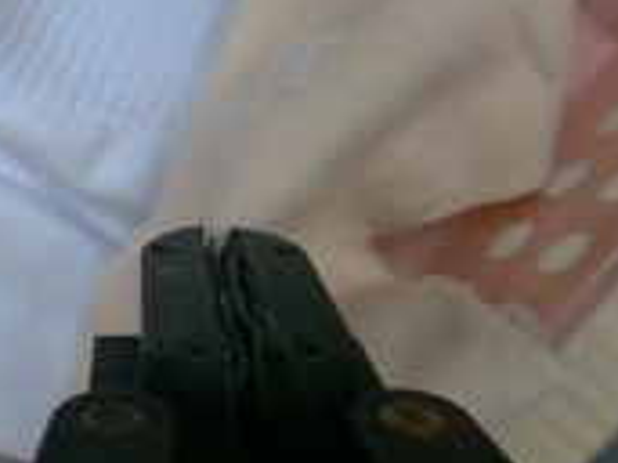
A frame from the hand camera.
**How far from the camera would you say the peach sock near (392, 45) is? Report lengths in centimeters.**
The depth is 13.2 centimeters.

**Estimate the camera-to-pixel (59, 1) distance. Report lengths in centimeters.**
Pixel (59, 1) sits about 13.0 centimeters away.

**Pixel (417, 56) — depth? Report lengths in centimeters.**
It's about 13.3 centimeters away.

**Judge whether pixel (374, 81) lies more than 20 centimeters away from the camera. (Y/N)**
N.

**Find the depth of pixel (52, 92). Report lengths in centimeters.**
13.0 centimeters.

